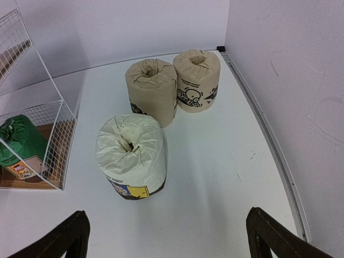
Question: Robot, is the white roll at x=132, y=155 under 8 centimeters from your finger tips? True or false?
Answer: False

